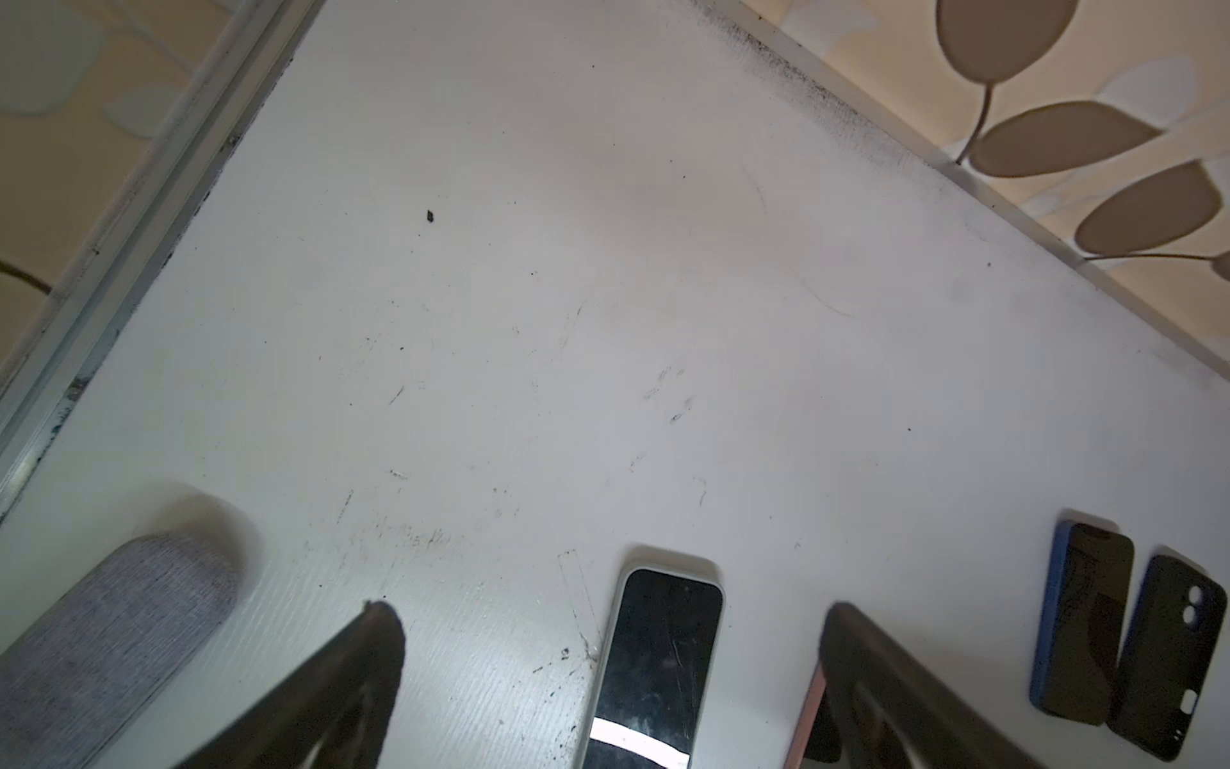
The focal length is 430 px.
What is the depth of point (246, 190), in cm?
26.2
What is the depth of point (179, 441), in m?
0.248
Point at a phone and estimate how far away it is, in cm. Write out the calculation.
Position in the image: (660, 642)
Opposite edges: (600, 662), (704, 686)
Span in the image = √((704 - 600)² + (686 - 662)²) = 107 px
Actual span ≈ 7.4 cm
Distance from the camera = focal length · actual span / span in the image = 430 · 7.4 / 107 = 29.7 cm
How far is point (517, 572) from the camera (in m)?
0.279
